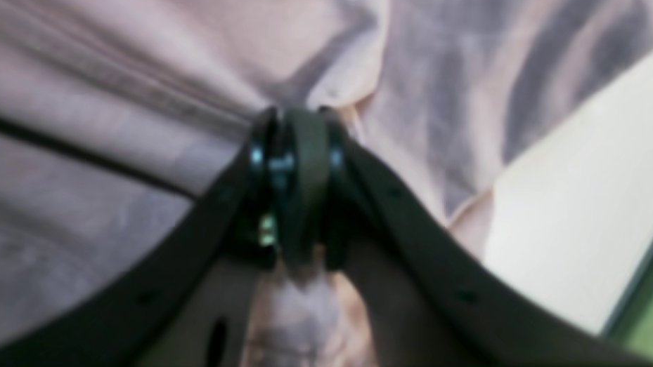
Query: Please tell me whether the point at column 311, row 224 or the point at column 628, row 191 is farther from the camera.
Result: the point at column 628, row 191
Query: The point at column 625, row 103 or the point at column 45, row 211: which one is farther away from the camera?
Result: the point at column 625, row 103
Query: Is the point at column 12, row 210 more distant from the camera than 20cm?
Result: no
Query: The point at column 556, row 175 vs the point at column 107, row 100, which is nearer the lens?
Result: the point at column 107, row 100
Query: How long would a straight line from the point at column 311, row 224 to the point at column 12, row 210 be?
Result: 8cm
